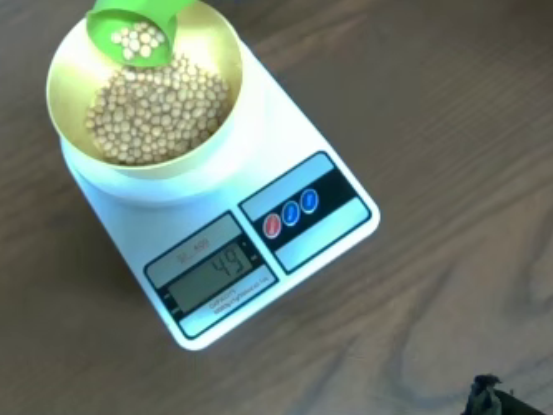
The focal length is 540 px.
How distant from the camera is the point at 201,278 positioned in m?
0.334

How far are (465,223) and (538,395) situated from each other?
11.0 cm

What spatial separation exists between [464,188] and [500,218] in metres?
0.029

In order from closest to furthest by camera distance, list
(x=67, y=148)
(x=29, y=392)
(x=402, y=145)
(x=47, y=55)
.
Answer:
(x=67, y=148) → (x=29, y=392) → (x=402, y=145) → (x=47, y=55)

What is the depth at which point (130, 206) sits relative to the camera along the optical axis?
0.341m

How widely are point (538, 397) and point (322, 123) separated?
8.58 inches

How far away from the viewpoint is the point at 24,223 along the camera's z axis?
0.366 meters

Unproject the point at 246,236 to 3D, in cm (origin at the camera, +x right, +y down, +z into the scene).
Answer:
(-2.0, 1.9, 34.2)

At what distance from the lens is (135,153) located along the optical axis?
332mm

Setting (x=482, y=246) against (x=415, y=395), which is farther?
(x=482, y=246)

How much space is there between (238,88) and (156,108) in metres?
0.057

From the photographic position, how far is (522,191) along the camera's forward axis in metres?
0.373

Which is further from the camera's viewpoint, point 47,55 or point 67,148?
point 47,55

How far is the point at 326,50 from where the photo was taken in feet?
1.361

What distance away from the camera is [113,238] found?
0.336 meters

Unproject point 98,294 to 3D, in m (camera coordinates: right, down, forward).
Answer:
(-0.119, 0.058, 0.348)

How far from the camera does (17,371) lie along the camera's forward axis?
0.329 metres

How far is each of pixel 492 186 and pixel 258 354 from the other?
189 mm

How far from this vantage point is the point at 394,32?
42.0 centimetres

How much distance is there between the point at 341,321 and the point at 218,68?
0.587 feet

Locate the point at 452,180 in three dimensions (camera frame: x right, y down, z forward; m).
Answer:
(0.115, -0.018, 0.376)

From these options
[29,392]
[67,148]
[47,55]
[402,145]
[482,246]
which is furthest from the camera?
[47,55]

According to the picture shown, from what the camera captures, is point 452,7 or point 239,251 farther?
point 452,7
